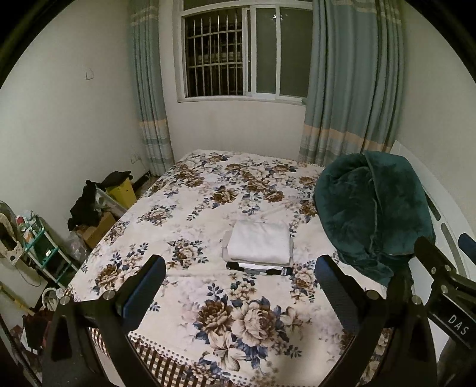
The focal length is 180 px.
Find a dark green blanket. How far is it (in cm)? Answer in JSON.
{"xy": [371, 200], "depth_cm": 85.7}
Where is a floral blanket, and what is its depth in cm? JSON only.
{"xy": [225, 327], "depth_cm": 61.2}
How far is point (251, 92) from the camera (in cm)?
165.7
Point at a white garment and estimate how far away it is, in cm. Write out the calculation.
Pixel: (253, 242)
Opposite edges: (229, 240), (289, 244)
Span in the image = √((289 - 229)² + (244 - 240)²) = 60 px
Physical span ≈ 26.2 cm
Distance = focal length × physical span / span in the image = 180 × 26.2 / 60 = 78.6 cm
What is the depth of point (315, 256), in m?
0.875
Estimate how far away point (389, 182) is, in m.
0.801
